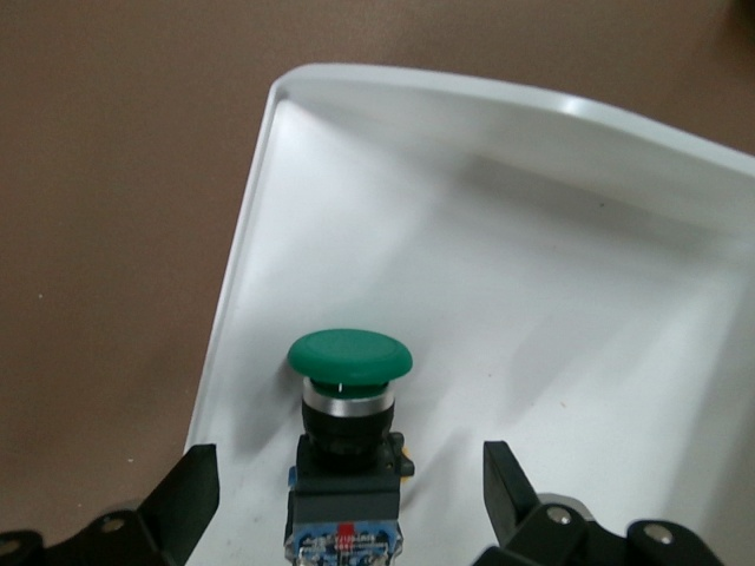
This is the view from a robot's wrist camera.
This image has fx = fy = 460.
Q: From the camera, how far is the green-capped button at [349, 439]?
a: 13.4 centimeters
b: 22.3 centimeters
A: a: 13.4 centimeters
